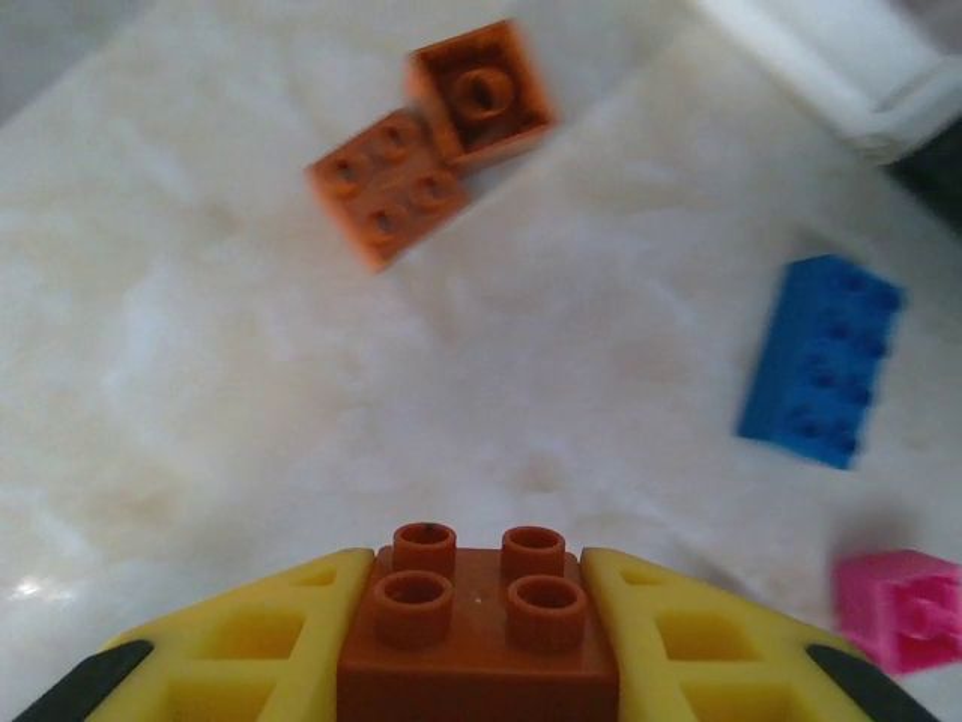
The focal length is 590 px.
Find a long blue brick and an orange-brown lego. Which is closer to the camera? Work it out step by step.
Long blue brick: pixel (836, 312), depth ≈ 18.5 cm
Orange-brown lego: pixel (478, 643), depth ≈ 7.0 cm
Compare the depths: 7.0 < 18.5
Closer to the camera: orange-brown lego
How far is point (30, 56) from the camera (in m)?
0.158
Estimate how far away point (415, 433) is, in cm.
17.8
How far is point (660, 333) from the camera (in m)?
0.195
